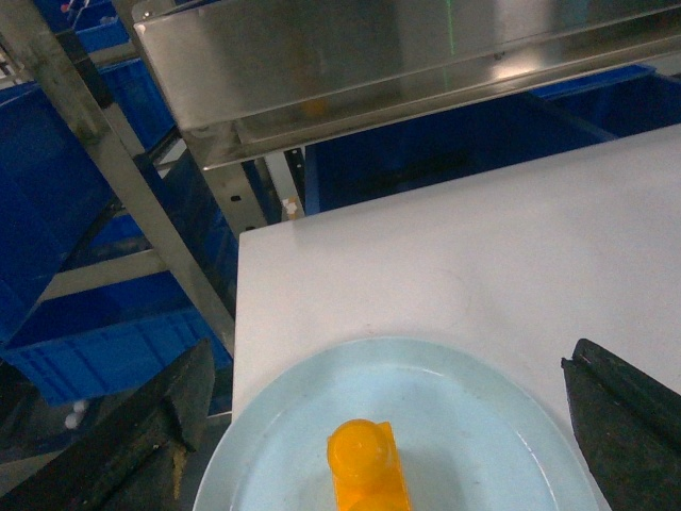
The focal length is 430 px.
Where along the depth axis is the yellow-orange studded brick seen at (366, 467), counting from the camera? Report lengths in m. No need to be exact. Reply in plain English. The z-distance from the camera to the yellow-orange studded brick seen at (366, 467) is 0.17 m.
i need the depth for pixel (264, 38)
Report lengths in m. No need to be exact. Reply in plain English. From the viewpoint of this photo, pixel (264, 38) is 0.26 m away.
What's farther from the viewpoint: the pale blue plate seen at (479, 426) or pixel (521, 253)? Reply in plain English. Of the pale blue plate seen at (479, 426) and pixel (521, 253), the one farther from the camera is pixel (521, 253).
